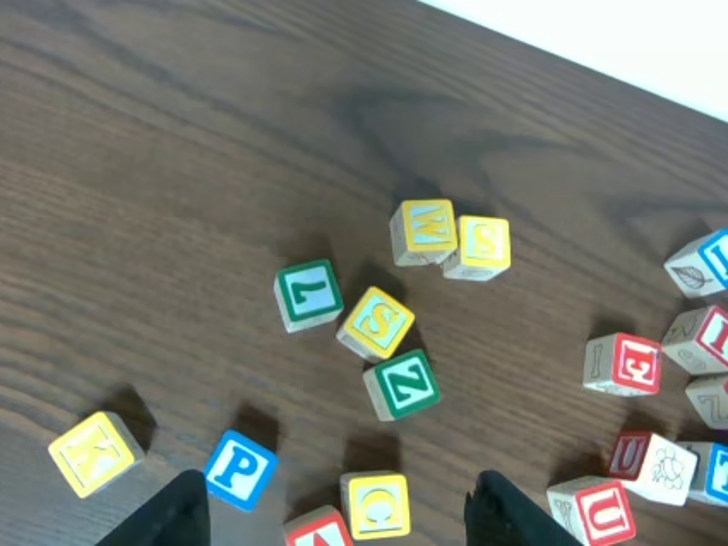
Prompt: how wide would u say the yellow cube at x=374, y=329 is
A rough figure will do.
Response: 0.03 m

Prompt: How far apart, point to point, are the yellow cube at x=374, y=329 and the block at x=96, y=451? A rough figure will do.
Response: 0.15 m

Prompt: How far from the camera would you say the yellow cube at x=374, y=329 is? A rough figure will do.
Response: 0.30 m

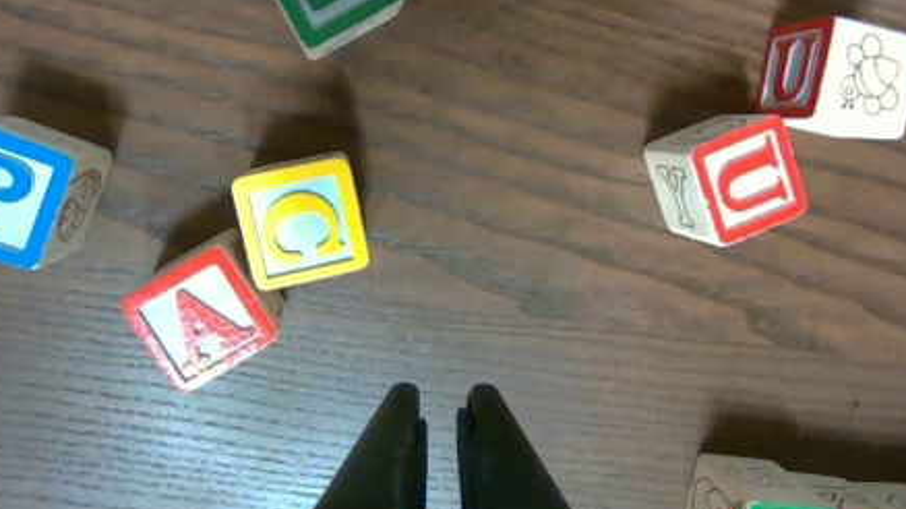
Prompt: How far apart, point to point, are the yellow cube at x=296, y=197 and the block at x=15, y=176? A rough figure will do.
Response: 0.07 m

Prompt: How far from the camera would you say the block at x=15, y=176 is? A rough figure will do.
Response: 0.16 m

